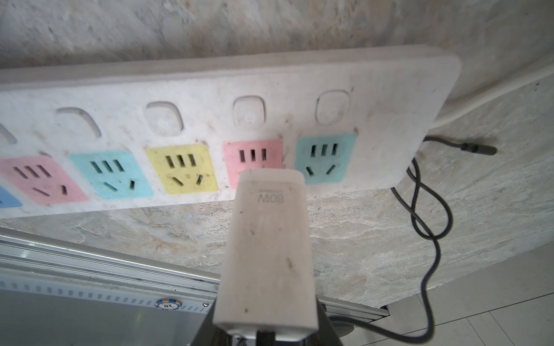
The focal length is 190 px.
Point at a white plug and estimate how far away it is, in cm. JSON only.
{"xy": [266, 296], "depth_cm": 6.5}
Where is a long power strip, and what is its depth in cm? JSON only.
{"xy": [141, 133], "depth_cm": 10.4}
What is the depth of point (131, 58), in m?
0.108
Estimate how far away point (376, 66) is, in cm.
9.0
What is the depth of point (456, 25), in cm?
10.8
